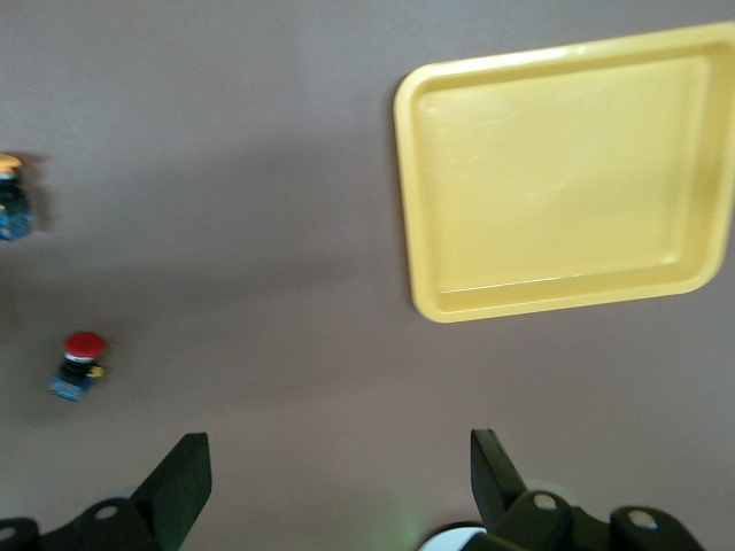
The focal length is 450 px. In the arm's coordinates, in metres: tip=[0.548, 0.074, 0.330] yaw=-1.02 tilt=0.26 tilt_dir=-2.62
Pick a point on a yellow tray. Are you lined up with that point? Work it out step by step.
Yellow tray: pixel (567, 172)
Where the gripper would land: (358, 219)
Offset right in the picture ≈ 0.218 m
Offset up in the picture ≈ 0.048 m
Picture right, in the arm's axes = (cos(yaw), sin(yaw)) = (cos(-1.02), sin(-1.02)) = (0.523, -0.852)
Picture up, in the arm's axes = (-sin(yaw), cos(yaw)) = (0.852, 0.523)
Move = offset right × picture right + offset up × picture up = 0.218 × (0.523, -0.852) + 0.048 × (0.852, 0.523) = (0.155, -0.161) m
Goal = tip + move = (0.548, 0.074) + (0.155, -0.161) = (0.703, -0.087) m
Length of the move = √(0.155² + (-0.161)²) = 0.223 m
Lined up (within 0.02 m)? 0.223 ≥ 0.02, so no
